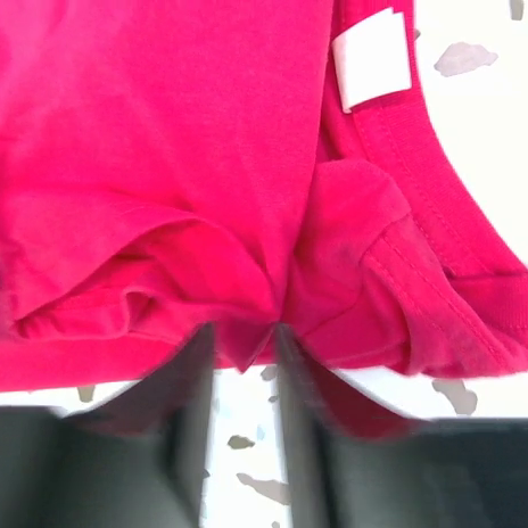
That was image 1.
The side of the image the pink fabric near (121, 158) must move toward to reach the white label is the right.
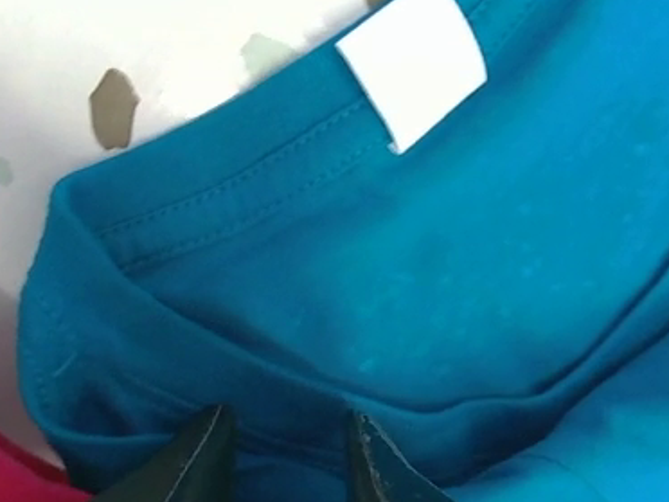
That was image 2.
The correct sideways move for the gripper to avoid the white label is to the left.
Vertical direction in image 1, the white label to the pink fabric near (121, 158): down.
